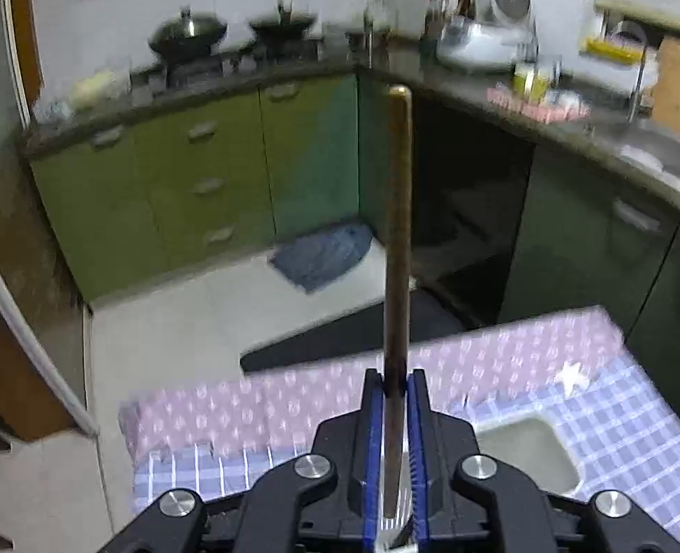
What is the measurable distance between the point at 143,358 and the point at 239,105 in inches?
38.69

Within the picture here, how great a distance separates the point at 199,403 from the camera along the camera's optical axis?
0.457 metres

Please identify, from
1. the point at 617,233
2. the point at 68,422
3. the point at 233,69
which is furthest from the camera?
the point at 233,69

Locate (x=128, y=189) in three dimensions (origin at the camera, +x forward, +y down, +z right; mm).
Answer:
(1424, -315, -781)

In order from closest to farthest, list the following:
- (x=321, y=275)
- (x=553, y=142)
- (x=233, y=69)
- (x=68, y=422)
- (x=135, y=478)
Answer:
(x=135, y=478)
(x=553, y=142)
(x=68, y=422)
(x=233, y=69)
(x=321, y=275)

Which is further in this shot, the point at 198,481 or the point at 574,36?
the point at 574,36

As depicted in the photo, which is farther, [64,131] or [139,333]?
[139,333]

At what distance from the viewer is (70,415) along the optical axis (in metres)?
1.172

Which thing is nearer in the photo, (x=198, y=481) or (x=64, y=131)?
(x=198, y=481)

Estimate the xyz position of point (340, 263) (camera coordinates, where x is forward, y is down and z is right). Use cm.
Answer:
(183.7, -5.7, 0.0)

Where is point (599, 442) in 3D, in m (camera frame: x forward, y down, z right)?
(0.373, 0.179, 0.272)

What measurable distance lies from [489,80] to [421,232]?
1.995 feet

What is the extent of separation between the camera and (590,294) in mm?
908

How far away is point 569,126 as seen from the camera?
89.6 cm

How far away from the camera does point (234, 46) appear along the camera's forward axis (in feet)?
5.793

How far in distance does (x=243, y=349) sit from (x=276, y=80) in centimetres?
97.8

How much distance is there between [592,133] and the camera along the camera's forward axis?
864 mm

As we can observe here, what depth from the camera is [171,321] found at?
1625mm

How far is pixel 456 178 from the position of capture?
1.256m

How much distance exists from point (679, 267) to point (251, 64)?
1581mm

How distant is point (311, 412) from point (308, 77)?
1.379 metres

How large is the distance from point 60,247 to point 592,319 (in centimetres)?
171.3

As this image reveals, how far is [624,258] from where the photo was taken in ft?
2.572
